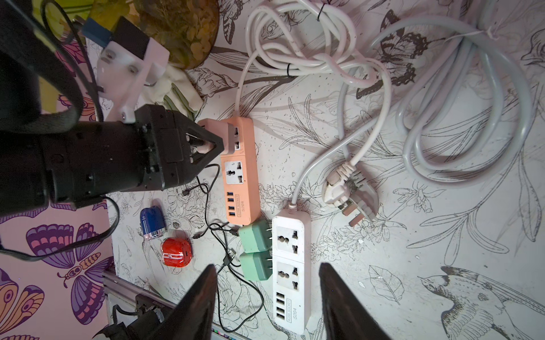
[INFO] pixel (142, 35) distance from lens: 7 in
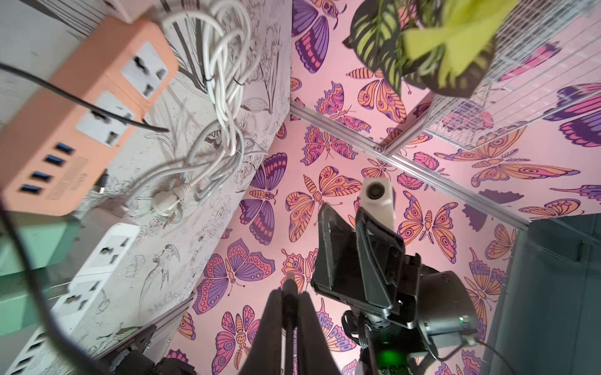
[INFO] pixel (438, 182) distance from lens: 30 in
